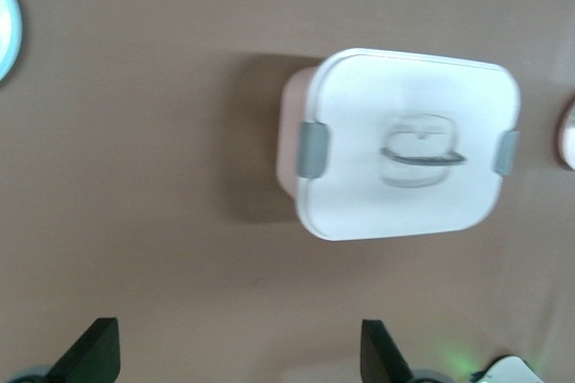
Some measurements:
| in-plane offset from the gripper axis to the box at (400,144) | Right by 18cm, up by 8cm. |
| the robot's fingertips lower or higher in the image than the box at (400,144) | Lower. |
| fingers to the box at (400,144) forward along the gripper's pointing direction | 37cm. |
